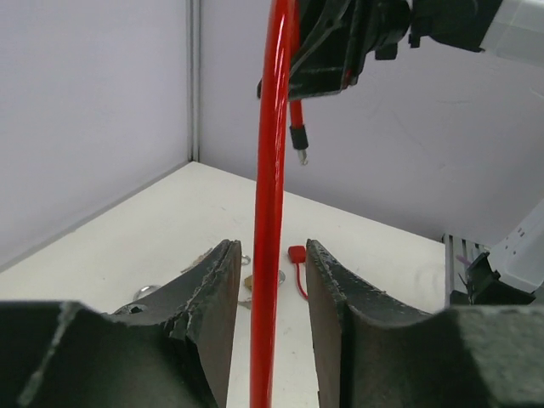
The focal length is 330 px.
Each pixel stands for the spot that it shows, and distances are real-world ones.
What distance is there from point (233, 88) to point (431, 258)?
2.055 feet

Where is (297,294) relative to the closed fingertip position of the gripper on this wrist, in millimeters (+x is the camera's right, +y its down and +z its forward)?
(45, 135, 437)

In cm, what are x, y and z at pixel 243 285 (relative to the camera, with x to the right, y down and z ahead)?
(-5.1, 13.7, 58.9)

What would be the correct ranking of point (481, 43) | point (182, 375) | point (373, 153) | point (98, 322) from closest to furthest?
point (98, 322), point (182, 375), point (481, 43), point (373, 153)

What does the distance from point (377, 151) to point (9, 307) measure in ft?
2.658

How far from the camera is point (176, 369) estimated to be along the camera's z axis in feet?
0.196

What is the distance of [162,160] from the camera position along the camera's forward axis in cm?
88.7

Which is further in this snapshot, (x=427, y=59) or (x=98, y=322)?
(x=427, y=59)

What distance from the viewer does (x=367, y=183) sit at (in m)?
0.830

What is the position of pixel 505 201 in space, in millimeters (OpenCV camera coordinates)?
(511, -14, 723)

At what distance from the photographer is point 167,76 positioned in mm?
802

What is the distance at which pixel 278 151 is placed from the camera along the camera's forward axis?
13.8cm

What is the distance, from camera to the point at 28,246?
605 mm

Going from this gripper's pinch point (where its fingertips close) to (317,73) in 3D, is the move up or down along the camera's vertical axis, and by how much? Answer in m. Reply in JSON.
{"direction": "up", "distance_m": 0.142}

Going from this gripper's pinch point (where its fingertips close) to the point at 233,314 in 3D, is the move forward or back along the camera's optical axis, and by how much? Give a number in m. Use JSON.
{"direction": "back", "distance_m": 0.022}

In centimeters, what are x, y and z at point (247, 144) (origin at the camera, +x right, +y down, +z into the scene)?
(-6.8, -17.2, 91.7)

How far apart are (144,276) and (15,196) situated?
254mm

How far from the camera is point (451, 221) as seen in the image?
0.791 metres

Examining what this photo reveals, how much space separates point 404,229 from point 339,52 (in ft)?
2.098

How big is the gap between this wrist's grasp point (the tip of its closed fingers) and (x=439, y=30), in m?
0.311

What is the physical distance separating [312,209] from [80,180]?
51.4cm

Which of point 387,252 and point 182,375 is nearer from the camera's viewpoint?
point 182,375

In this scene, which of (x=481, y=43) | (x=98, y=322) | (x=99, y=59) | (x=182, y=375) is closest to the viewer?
(x=98, y=322)

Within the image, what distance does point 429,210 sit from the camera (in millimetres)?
800

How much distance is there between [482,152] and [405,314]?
2.516 ft

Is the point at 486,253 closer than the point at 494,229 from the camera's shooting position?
Yes

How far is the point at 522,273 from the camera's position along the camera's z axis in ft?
1.435
